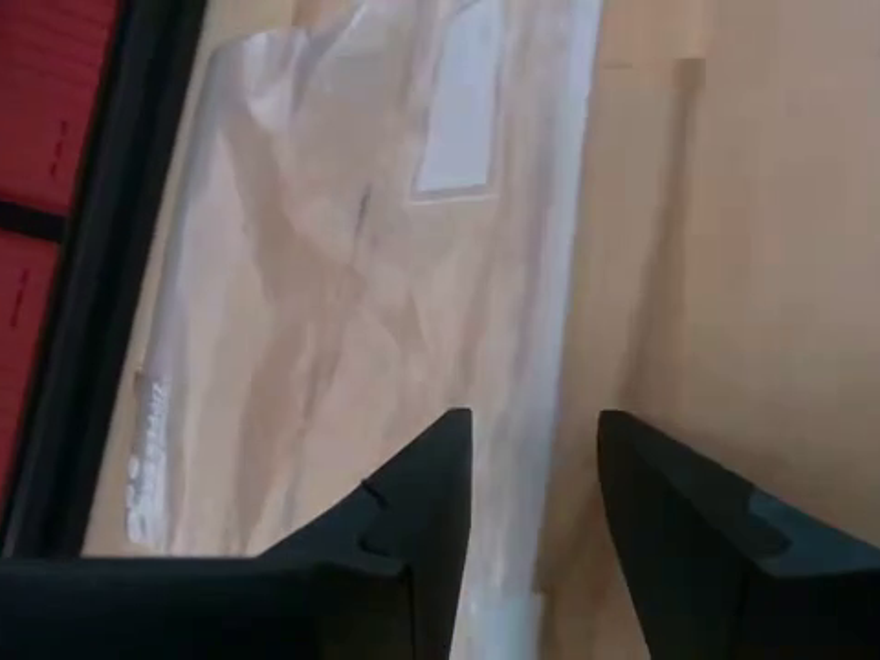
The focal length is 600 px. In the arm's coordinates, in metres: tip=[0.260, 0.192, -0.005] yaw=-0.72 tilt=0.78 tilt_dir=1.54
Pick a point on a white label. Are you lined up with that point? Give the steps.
White label: pixel (459, 147)
Where the gripper would land if lowered straight down: (549, 439)
Gap right in the image ≈ -0.019 m
Gap up in the image ≈ 0.064 m
Image right, in the arm's axes = (cos(yaw), sin(yaw)) = (cos(-0.72), sin(-0.72)) = (0.752, -0.659)
Image up, in the arm's axes = (-sin(yaw), cos(yaw)) = (0.659, 0.752)
Move = gap right × image right + gap up × image up = -0.019 × (0.752, -0.659) + 0.064 × (0.659, 0.752) = (0.028, 0.061) m
Goal = tip + move = (0.260, 0.192) + (0.028, 0.061) = (0.288, 0.253) m
Distance to move = √(0.028² + 0.061²) = 0.067 m
Lined up (within 0.02 m)? 0.067 ≥ 0.02, so no
